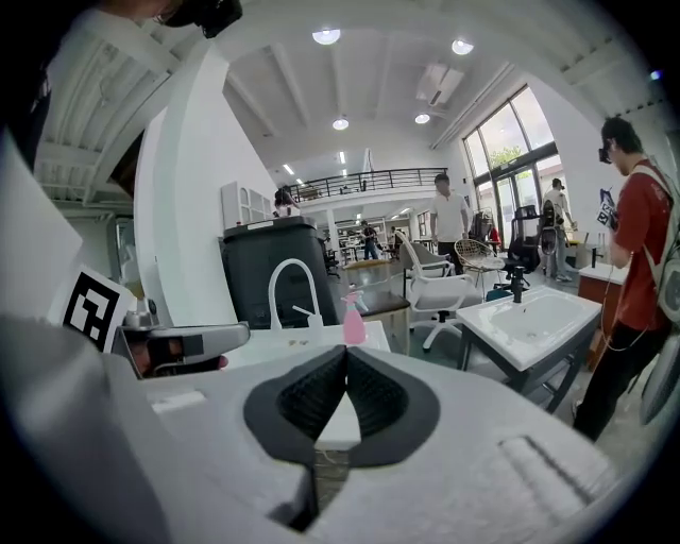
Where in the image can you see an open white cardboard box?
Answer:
I can't answer that: there isn't an open white cardboard box in the photo.
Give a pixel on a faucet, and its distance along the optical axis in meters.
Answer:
(x=316, y=323), 0.60 m
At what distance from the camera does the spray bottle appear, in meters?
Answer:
I'd estimate 0.57 m.
